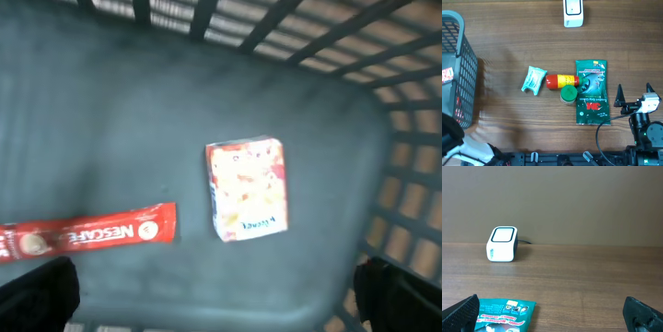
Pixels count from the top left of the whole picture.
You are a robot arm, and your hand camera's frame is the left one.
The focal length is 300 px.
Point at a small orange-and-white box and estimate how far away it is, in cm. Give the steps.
Position in the image: (246, 188)
Edges: (243, 140), (254, 237)
Size in the image = √((254 - 243)² + (237 - 140)²) = 98 px
Actual size ≈ 7.6 cm
Depth = focal length × actual size / size in the image = 300 × 7.6 / 98 = 23.3 cm
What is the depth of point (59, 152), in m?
0.220
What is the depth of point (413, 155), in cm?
22.6
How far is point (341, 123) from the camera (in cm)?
24.7
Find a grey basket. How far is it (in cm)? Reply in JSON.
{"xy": [441, 138], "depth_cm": 20.2}
